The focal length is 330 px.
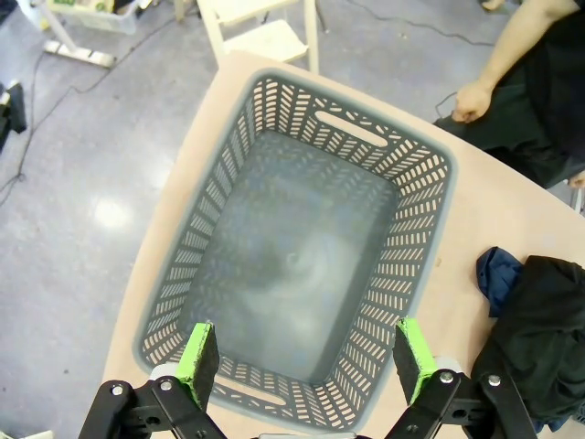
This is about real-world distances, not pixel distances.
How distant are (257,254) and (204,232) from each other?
74mm

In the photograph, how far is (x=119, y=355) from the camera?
14.43 inches

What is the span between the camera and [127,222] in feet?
3.982

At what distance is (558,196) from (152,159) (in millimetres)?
2137

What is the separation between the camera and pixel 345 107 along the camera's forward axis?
12.11 inches

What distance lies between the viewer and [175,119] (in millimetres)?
1276

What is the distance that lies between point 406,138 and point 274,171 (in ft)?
0.546

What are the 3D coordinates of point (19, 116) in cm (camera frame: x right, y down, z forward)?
(-134.4, -52.4, 115.8)

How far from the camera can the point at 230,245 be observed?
39.3 cm

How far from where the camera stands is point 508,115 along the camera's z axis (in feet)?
1.873

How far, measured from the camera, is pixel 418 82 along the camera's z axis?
56.26 inches

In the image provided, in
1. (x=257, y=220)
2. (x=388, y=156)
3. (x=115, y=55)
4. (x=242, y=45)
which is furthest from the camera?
(x=115, y=55)

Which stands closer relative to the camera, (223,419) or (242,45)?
(223,419)

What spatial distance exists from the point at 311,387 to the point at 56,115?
5.243ft

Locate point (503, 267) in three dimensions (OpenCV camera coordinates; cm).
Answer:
(30.6, 6.4, 41.4)

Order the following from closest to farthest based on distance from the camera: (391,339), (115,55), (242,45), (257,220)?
(391,339) < (257,220) < (242,45) < (115,55)

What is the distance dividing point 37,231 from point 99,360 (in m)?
0.629

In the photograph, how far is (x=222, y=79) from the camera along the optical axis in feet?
1.372

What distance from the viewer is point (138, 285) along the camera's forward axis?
0.379m

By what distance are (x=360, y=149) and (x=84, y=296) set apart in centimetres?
129.2

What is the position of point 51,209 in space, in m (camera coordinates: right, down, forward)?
(-1.063, -0.060, 1.183)

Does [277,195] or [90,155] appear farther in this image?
[90,155]
